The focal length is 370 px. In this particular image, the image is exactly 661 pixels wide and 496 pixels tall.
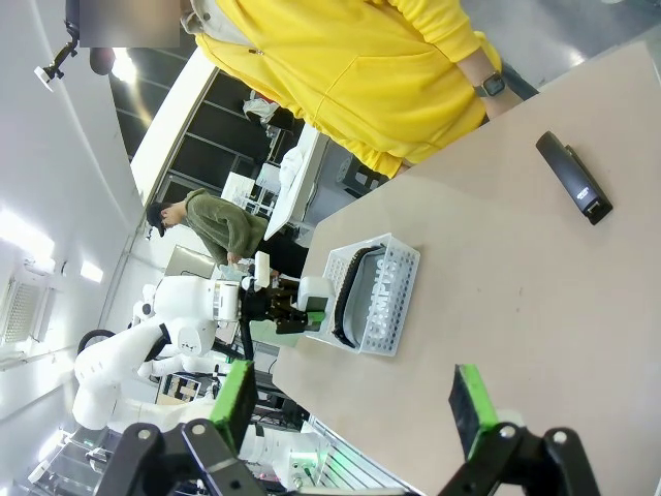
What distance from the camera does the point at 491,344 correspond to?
43.9 cm

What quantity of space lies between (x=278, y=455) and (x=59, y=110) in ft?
9.263

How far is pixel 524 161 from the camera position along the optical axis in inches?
18.99

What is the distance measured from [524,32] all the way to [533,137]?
216.5 cm

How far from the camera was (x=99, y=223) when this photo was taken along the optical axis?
363.5 cm

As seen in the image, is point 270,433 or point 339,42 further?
point 270,433

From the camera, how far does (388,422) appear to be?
1.871 feet

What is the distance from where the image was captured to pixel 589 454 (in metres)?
0.255

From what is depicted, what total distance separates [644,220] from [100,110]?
381.2 cm

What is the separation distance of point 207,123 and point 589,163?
4.832 metres

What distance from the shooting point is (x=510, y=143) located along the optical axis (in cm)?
52.1

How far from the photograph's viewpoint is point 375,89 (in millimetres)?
655

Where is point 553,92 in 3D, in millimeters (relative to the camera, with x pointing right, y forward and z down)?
(330, 452, -242)

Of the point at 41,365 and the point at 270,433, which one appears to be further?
the point at 41,365

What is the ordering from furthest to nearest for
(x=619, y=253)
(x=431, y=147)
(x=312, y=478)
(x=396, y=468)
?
(x=312, y=478) > (x=431, y=147) > (x=396, y=468) > (x=619, y=253)

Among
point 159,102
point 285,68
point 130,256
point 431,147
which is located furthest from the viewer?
point 130,256

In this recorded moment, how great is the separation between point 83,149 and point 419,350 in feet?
11.095

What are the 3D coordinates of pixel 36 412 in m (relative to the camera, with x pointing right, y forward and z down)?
(-2.802, 2.547, 1.496)

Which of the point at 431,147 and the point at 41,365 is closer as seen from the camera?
the point at 431,147

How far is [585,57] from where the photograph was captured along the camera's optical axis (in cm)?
140.6

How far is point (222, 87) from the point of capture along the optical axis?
4428mm

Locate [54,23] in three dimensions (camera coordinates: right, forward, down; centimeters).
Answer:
(-184.7, 164.5, -155.0)

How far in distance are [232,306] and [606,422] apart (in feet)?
2.076
